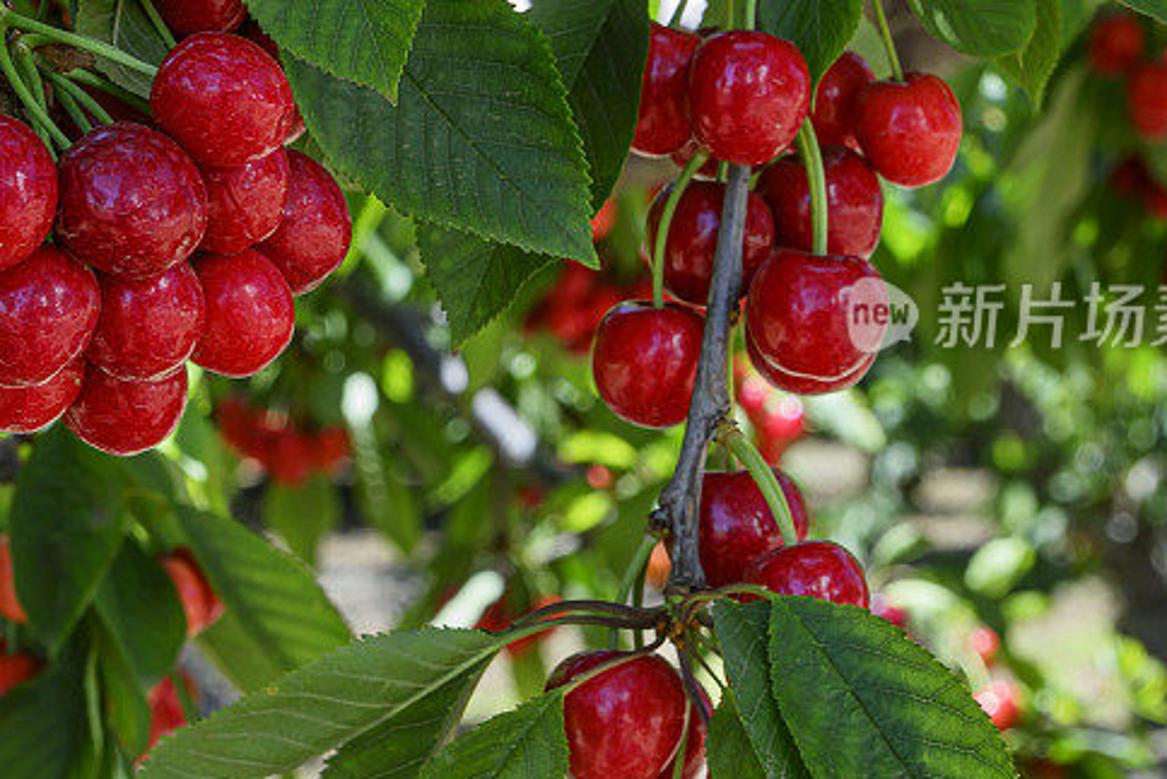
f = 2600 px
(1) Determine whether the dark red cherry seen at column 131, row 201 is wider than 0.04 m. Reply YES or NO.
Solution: NO
